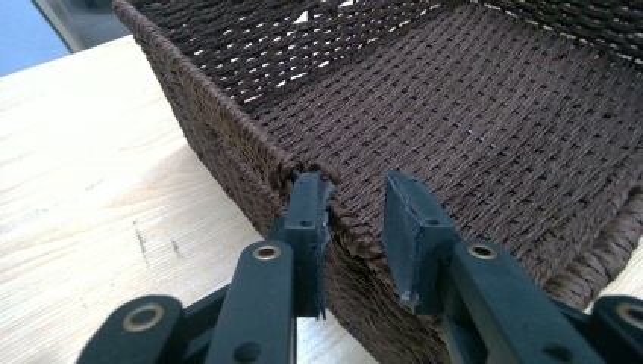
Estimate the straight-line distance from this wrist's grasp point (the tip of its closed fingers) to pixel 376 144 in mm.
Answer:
166

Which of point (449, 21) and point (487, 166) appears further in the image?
point (449, 21)

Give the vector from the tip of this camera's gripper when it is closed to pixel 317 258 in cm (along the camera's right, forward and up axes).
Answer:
(-1.1, -3.7, -1.0)

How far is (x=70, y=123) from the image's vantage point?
1.004 ft

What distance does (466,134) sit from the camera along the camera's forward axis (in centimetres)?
27.6

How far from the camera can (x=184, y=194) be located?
10.12 inches

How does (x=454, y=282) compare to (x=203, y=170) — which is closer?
(x=454, y=282)

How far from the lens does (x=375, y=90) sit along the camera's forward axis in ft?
1.015

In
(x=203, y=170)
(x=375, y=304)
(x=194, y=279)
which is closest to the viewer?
(x=375, y=304)

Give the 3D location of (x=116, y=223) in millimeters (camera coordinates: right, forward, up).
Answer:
(-153, 243, -31)

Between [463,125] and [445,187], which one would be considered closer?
[445,187]

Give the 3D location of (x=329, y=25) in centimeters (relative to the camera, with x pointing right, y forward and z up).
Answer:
(0.7, 30.3, 14.5)

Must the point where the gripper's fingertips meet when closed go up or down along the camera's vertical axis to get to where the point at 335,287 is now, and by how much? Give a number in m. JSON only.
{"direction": "down", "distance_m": 0.045}

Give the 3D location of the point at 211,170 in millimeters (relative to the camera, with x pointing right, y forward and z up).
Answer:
(-85, 255, 9)

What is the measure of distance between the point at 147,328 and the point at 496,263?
66 mm

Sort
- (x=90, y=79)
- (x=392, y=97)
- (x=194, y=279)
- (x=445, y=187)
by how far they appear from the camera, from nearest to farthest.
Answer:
1. (x=194, y=279)
2. (x=445, y=187)
3. (x=392, y=97)
4. (x=90, y=79)

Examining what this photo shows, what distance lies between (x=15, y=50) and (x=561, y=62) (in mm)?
1575

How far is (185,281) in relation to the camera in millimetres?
217

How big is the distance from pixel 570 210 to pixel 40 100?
0.478 m

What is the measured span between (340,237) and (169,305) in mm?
59

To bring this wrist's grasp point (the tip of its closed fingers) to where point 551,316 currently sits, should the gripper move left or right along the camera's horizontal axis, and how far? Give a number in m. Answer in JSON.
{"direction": "right", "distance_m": 0.027}

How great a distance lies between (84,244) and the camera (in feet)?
0.768

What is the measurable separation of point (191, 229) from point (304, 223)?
18.6cm

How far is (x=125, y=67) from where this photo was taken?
355 millimetres

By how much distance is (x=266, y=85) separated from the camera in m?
0.293

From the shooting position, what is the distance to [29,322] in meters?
0.204

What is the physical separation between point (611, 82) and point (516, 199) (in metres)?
0.179
